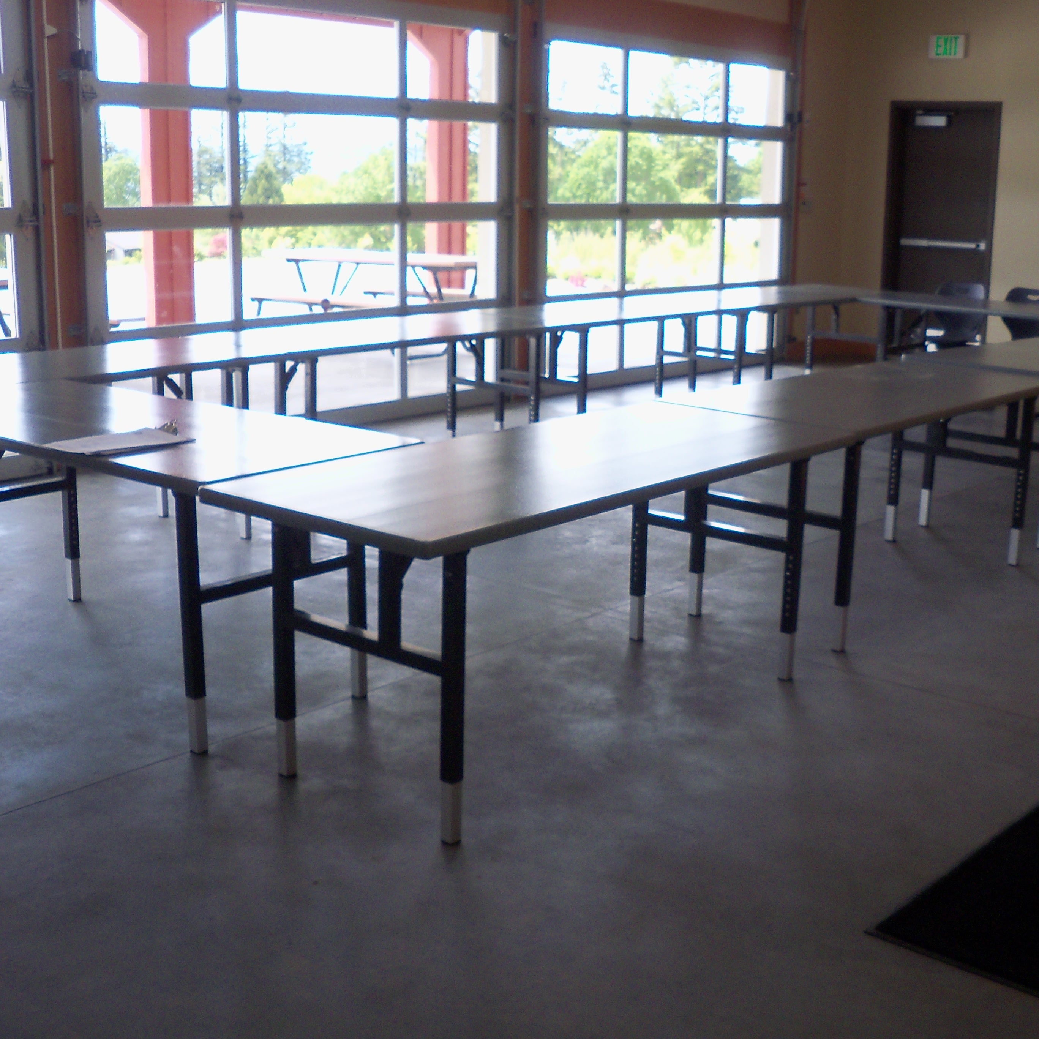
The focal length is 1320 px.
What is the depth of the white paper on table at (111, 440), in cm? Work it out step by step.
Edges: (46, 445), (193, 440)
Actual size ≈ 35.3 cm
Size in pixels = √((193 - 46)² + (445 - 440)²) = 147 px
Distance from the camera = focal length · actual size / size in pixels = 1320 · 35.3 / 147 = 317.0 cm
